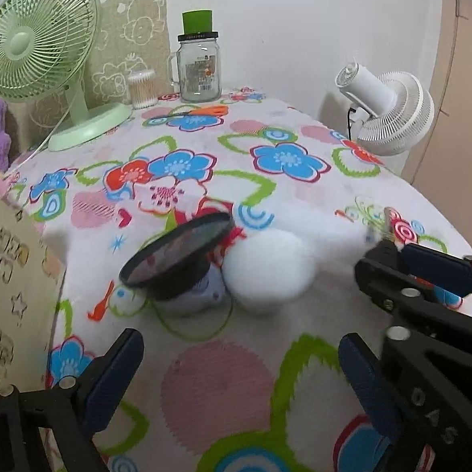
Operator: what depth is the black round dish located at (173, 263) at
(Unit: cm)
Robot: Depth: 12 centimetres.
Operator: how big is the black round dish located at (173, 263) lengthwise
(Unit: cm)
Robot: It comes to about 6 centimetres.
